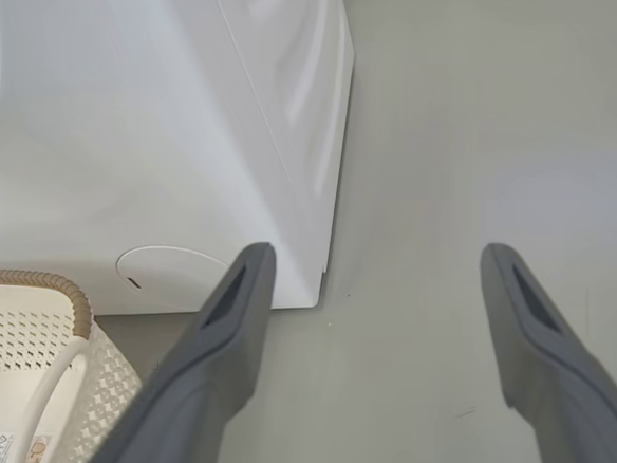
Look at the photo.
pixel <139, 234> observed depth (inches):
15.1
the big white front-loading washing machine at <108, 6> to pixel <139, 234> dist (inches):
7.2
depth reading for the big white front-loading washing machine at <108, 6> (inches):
9.2
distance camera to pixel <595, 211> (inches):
17.7
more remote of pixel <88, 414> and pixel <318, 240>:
pixel <318, 240>
